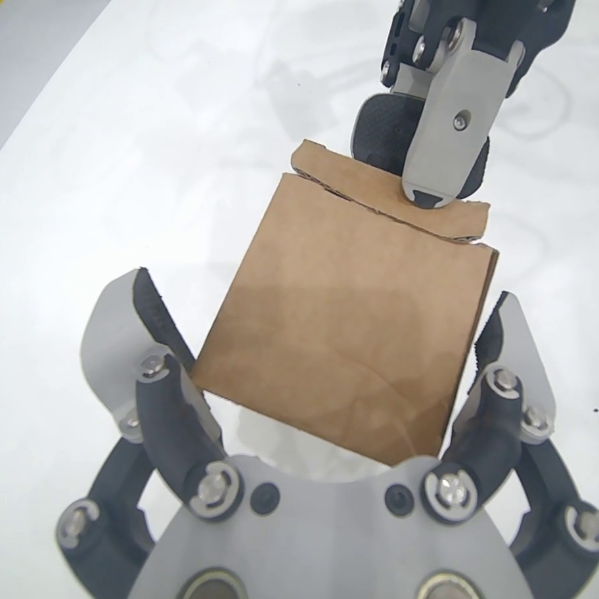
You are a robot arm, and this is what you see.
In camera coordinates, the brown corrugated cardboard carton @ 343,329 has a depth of 0.098 m.
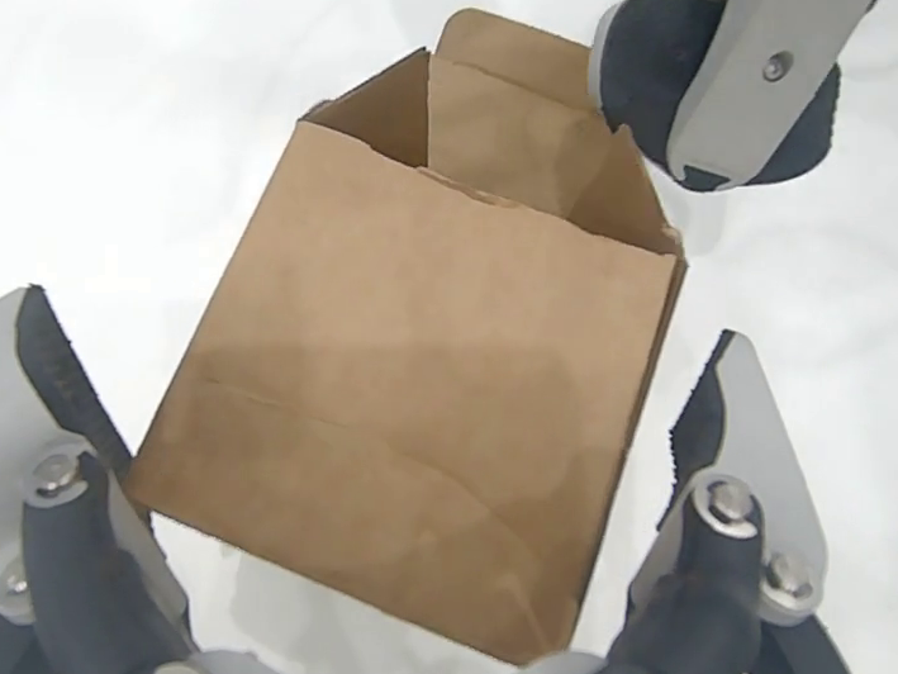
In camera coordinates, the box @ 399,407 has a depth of 0.098 m.
